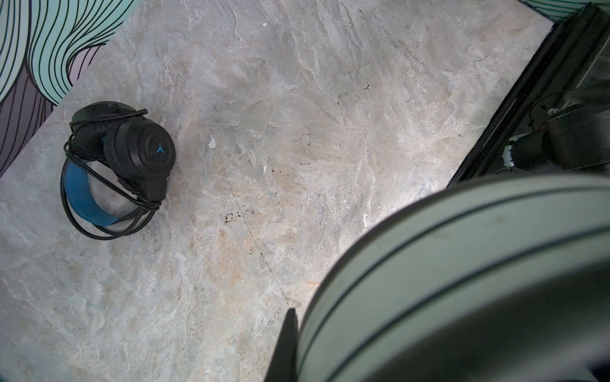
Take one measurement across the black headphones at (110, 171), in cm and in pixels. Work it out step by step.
Actual size: about 17.3 cm
Edges: (65, 160), (166, 185)
Size in pixels = sqrt((166 - 65)^2 + (185 - 160)^2) = 104 px
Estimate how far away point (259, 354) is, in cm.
37.6
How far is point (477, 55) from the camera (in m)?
0.404
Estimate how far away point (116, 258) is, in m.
0.403
